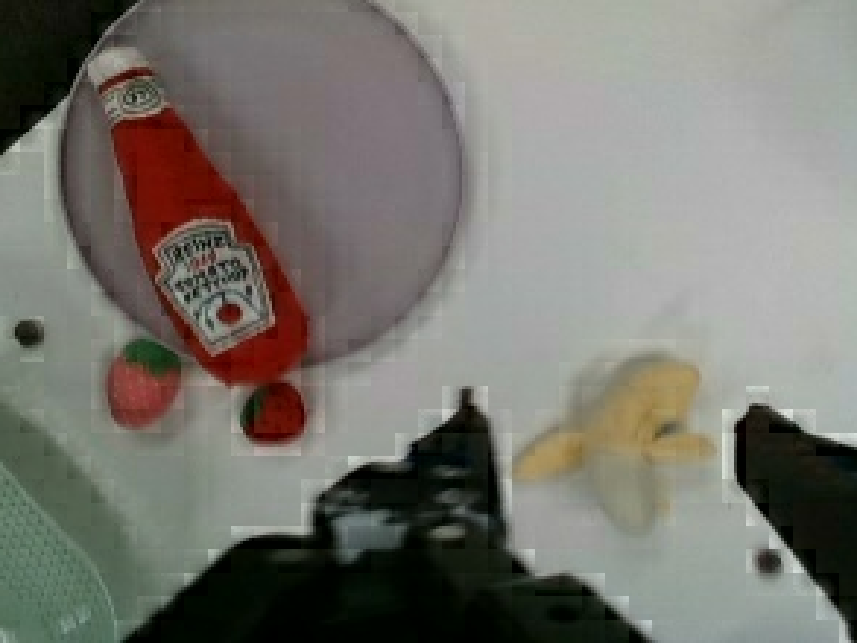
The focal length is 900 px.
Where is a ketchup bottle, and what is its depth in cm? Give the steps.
Pixel: (197, 241)
Edge pixels: (139, 245), (232, 189)
Span in pixels = sqrt((232 - 139)**2 + (245 - 189)**2) = 109 px
True span ~ 5.9 cm
Distance = focal length * true span / span in pixels = 900 * 5.9 / 109 = 48.7 cm
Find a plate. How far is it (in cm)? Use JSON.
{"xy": [293, 132], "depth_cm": 55.2}
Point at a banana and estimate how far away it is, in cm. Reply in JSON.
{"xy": [630, 431], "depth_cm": 56.9}
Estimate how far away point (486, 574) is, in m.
0.096
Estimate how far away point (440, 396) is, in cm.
56.2
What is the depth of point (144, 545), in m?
0.556
